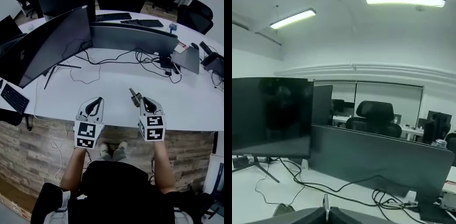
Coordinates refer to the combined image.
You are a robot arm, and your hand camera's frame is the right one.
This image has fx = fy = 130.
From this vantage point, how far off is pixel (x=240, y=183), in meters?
0.44 meters
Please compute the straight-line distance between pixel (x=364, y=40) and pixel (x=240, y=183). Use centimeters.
371 centimeters
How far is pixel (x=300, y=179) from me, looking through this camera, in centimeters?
56 centimeters
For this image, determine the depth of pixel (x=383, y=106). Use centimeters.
125 centimeters
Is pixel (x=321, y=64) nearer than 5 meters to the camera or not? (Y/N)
Y
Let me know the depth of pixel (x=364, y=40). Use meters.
3.31 meters
